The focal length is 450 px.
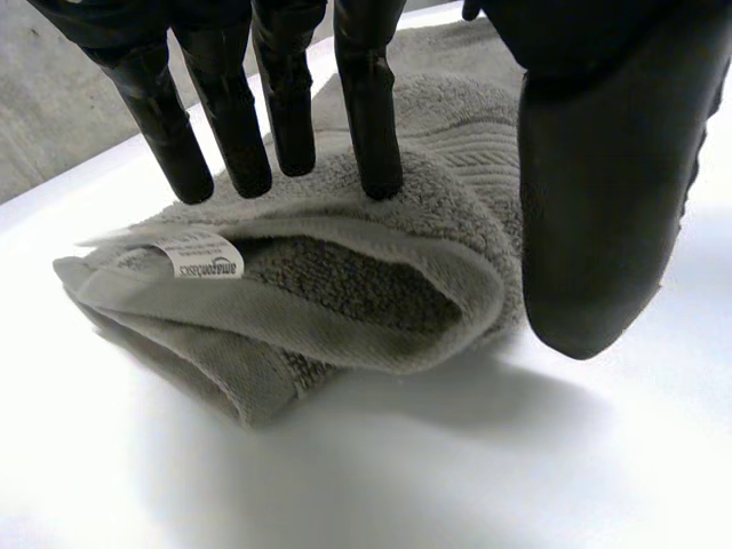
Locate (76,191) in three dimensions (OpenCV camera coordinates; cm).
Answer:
(-33.5, -10.0, 51.2)

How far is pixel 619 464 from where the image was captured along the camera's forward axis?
0.16m

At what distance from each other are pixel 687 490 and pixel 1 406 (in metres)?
0.34

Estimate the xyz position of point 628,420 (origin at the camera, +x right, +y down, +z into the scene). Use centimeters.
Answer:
(10.3, 5.6, 17.5)

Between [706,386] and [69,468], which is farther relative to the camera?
[69,468]

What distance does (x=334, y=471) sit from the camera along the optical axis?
18.3 centimetres

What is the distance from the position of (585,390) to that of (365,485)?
0.10 m

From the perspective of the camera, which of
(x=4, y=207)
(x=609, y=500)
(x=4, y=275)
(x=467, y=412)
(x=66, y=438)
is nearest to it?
(x=609, y=500)

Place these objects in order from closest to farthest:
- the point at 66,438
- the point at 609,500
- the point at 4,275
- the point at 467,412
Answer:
1. the point at 609,500
2. the point at 467,412
3. the point at 66,438
4. the point at 4,275

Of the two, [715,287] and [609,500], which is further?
[715,287]

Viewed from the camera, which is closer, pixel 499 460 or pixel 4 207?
pixel 499 460

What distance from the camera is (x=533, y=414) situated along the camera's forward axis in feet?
0.61

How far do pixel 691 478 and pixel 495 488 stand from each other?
0.217 ft

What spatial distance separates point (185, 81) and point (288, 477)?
0.68m

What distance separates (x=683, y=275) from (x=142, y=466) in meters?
0.28

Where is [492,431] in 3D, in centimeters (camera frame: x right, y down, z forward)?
(5.1, 6.3, 18.3)

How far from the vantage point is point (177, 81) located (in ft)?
2.22

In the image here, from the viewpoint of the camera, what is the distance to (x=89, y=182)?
1.724 ft

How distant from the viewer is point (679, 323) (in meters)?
0.20

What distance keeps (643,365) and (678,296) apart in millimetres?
48

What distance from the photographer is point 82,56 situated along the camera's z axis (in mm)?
584

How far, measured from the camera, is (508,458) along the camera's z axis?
6.82 inches

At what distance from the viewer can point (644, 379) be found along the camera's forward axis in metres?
0.19
